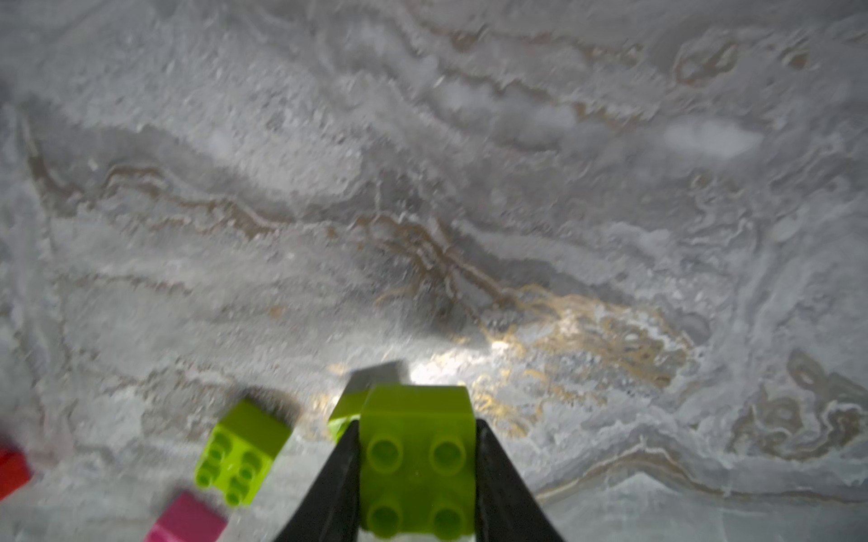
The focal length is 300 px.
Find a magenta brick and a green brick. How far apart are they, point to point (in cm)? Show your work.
Magenta brick: pixel (188, 522), depth ≈ 16.7 cm
Green brick: pixel (248, 437), depth ≈ 14.5 cm
Offset in the image plane ≈ 7.3 cm
Depth offset = 16.7 − 14.5 = 2.2 cm
Total distance = √(offset in the image plane² + depth offset²) = √(7.3² + 2.2²) = 7.6 cm
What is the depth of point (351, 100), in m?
0.125
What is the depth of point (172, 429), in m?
0.169
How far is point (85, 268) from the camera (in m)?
0.154
